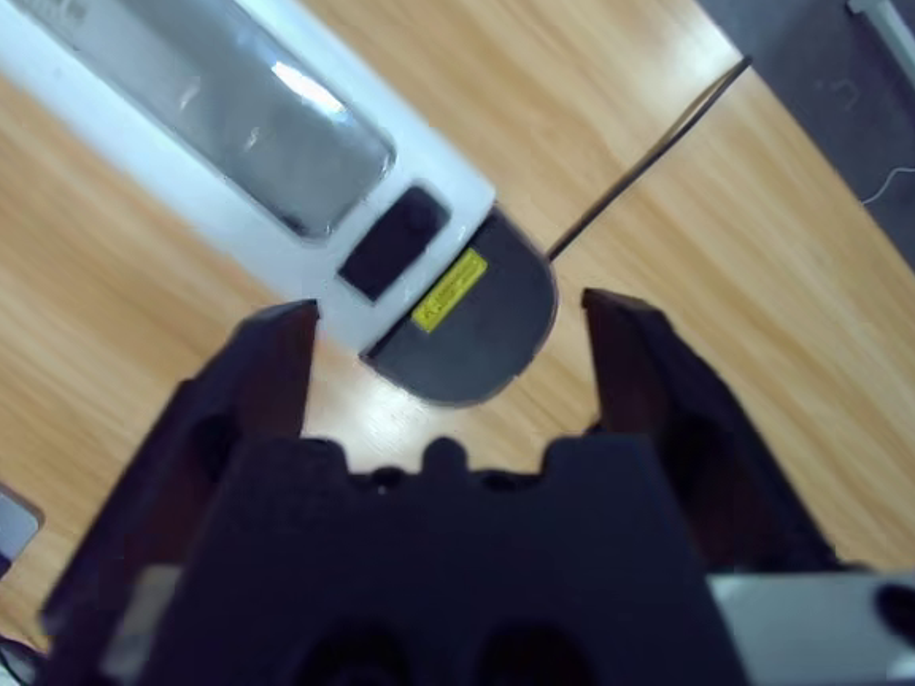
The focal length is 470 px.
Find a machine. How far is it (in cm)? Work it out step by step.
Position in the image: (207, 132)
Edge pixels: (182, 213), (331, 32)
Span in pixels = √((331 - 182)² + (213 - 32)²) = 234 px
Physical span ≈ 9.1 cm
Distance = focal length · physical span / span in pixels = 470 · 9.1 / 234 = 18.3 cm
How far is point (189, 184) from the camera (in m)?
0.178
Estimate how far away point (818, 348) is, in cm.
47.7
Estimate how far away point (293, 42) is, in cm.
17.2
